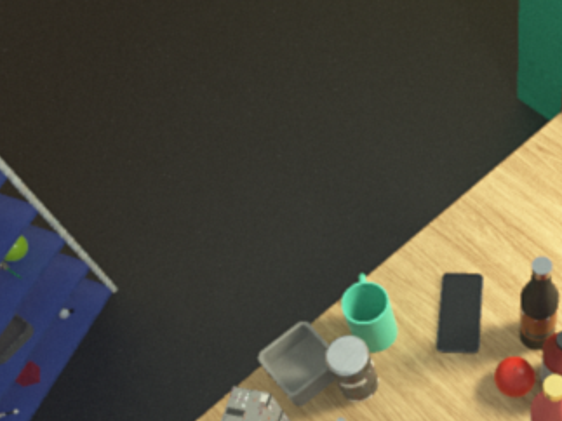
(1) What is the true 3D distance from the surface at (531,317) to the tray at (298,364)?
A. 0.40 m
B. 0.72 m
Solution: A
(2) I wonder if the tray at (298,364) is further away from the camera than the surface at (444,199).
A. No
B. Yes
Solution: A
(3) Work out how far the surface at (308,314) is from the camera's viewpoint.
A. 2.41 m
B. 1.28 m
Solution: A
(4) please estimate depth for the surface at (402,414)
A. 2.11 m
B. 3.58 m
C. 1.24 m
D. 6.07 m
Solution: C
(5) Estimate depth: the surface at (531,317).
A. 4.05 m
B. 7.59 m
C. 1.15 m
D. 2.16 m
Solution: C
(6) How far from the camera would you say the surface at (317,367) is?
A. 0.66 m
B. 1.32 m
Solution: B
(7) Where along the depth axis is the surface at (254,338), counting from the camera?
A. 2.41 m
B. 1.31 m
C. 4.44 m
D. 0.71 m
Solution: A
(8) What is the depth value of the surface at (254,326)?
A. 4.34 m
B. 1.37 m
C. 2.44 m
Solution: C
